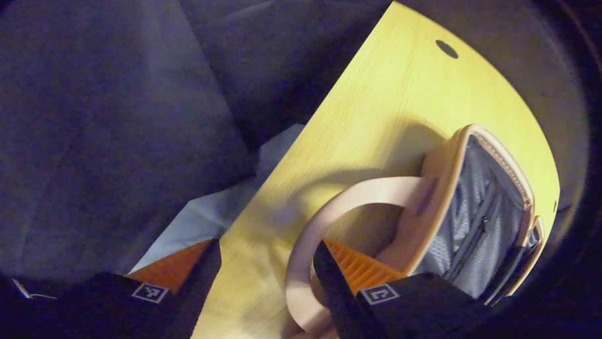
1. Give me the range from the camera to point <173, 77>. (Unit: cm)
That's 27.8 centimeters.
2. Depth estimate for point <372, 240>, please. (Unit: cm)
About 19.3 centimeters.
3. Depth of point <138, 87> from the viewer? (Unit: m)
Roughly 0.246 meters.
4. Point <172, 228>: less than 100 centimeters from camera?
Yes.
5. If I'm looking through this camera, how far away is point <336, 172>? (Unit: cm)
That's 20.0 centimeters.
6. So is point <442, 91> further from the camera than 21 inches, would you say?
No.
